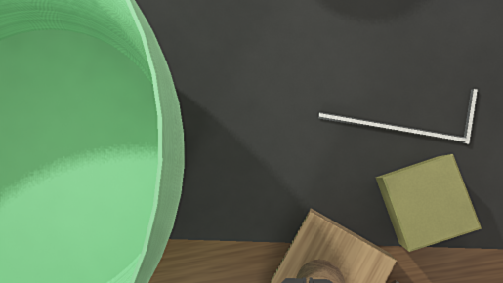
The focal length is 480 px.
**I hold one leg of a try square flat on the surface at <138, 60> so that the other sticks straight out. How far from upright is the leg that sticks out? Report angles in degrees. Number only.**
66

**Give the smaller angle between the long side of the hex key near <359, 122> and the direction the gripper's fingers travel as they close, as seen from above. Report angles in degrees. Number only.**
9

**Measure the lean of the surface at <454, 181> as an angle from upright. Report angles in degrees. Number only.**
90

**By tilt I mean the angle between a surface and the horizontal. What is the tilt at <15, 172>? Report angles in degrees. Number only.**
0

